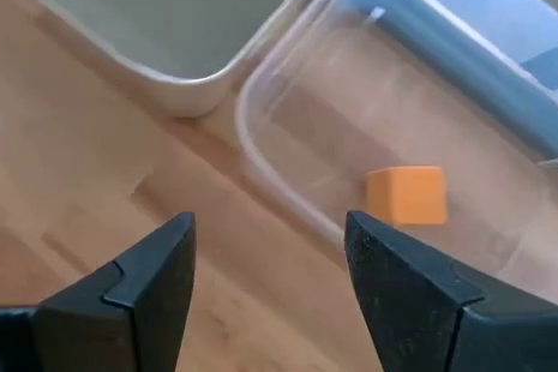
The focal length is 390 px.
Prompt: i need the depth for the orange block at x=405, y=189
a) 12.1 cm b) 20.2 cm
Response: b

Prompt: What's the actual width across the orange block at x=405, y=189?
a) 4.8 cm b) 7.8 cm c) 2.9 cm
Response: c

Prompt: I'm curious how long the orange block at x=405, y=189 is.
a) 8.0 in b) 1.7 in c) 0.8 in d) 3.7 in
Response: b

